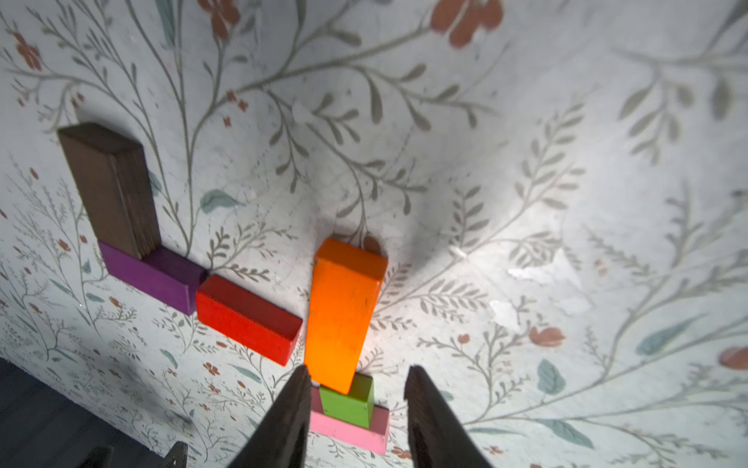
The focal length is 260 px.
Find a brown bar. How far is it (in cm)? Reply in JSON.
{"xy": [105, 156], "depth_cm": 11.2}
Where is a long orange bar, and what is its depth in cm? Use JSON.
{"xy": [349, 270], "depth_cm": 10.5}
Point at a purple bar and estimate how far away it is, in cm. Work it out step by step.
Pixel: (164, 275)
Edge pixels: (99, 240), (196, 292)
Size in pixels = √((196 - 99)² + (292 - 240)²) = 110 px
Physical size ≈ 5.9 cm
Distance from the camera = focal length · physical size / size in pixels = 260 · 5.9 / 110 = 13.9 cm
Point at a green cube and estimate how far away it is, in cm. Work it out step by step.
Pixel: (351, 408)
Edge pixels: (321, 401), (373, 401)
Size in pixels = 373 - 321 = 52 px
Physical size ≈ 3.3 cm
Distance from the camera = focal length · physical size / size in pixels = 260 · 3.3 / 52 = 16.5 cm
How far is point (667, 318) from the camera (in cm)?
9.1
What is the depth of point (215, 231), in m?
0.138
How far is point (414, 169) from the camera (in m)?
0.091
